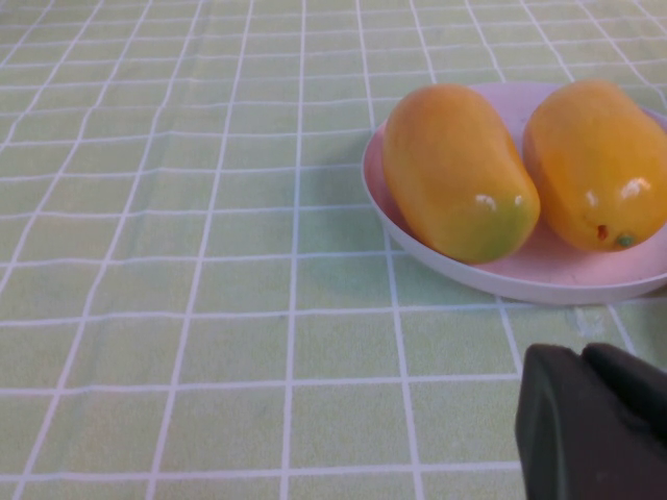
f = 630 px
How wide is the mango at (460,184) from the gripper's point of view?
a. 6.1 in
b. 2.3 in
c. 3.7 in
b. 2.3 in
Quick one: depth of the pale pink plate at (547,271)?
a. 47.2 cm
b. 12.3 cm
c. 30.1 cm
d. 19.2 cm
c. 30.1 cm
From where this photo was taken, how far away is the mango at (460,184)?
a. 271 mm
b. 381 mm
a. 271 mm
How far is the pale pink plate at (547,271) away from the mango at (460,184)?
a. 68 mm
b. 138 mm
a. 68 mm
